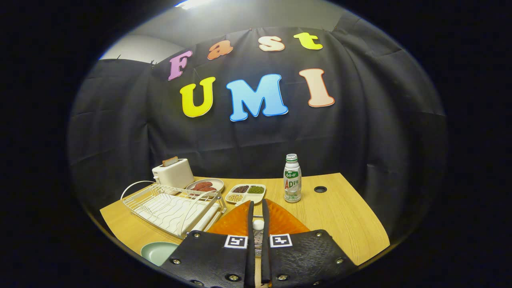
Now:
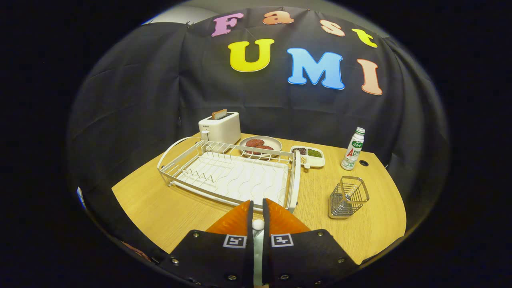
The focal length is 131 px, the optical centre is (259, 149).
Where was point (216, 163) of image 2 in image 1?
[165, 202]
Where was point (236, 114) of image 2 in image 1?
[184, 160]
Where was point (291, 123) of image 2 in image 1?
[241, 160]
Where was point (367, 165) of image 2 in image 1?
[325, 190]
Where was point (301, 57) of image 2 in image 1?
[239, 90]
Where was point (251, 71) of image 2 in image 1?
[199, 116]
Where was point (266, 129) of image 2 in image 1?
[221, 171]
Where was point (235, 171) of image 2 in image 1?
[175, 210]
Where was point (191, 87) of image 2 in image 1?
[156, 134]
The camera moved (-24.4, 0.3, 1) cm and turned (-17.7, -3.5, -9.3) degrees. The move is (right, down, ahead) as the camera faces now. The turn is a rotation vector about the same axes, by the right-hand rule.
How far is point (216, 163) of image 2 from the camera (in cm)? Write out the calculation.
In image 1: (165, 202)
Lens distortion: too large to triangulate
Depth by eye ≈ 47.3 cm
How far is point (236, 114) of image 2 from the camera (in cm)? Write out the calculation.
In image 1: (184, 160)
Lens distortion: too large to triangulate
Depth by eye ≈ 62.6 cm
